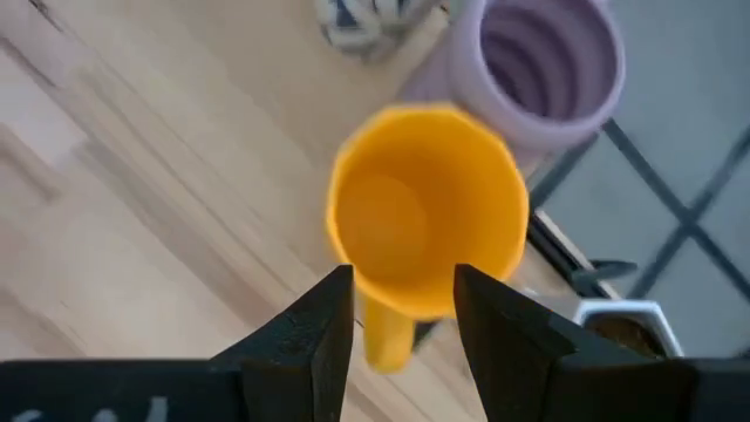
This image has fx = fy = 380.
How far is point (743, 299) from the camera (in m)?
1.20
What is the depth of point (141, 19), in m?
0.36
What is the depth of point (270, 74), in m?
0.24
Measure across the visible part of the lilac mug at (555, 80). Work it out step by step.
True size ≈ 8.6 cm
Edges: (451, 25), (612, 110)
Size in the image = √((612 − 451)² + (110 − 25)²) = 182 px
